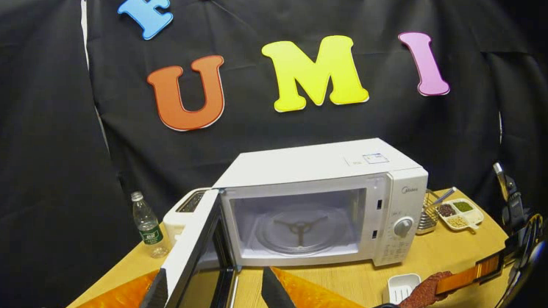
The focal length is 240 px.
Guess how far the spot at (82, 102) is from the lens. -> About 0.65 meters.
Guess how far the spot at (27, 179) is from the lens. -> About 0.45 meters.
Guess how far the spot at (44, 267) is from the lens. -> About 0.43 meters.
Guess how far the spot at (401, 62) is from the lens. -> About 0.73 meters.
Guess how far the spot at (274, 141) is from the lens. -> About 0.82 meters.
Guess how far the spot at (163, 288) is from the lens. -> About 0.11 meters.
